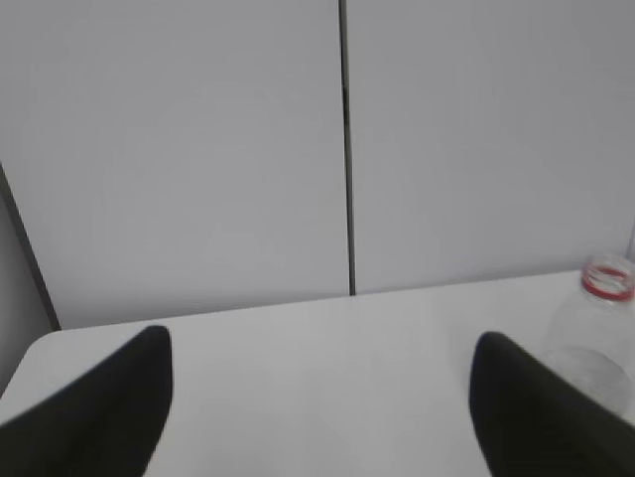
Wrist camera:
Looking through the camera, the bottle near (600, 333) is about 21.1 inches away.
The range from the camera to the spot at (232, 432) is 18.8 inches.
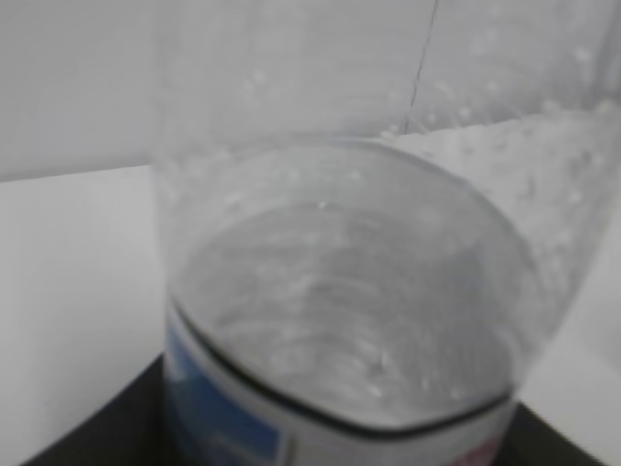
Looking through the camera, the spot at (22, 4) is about 11.2 inches away.
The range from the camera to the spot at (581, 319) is 13.2 inches.
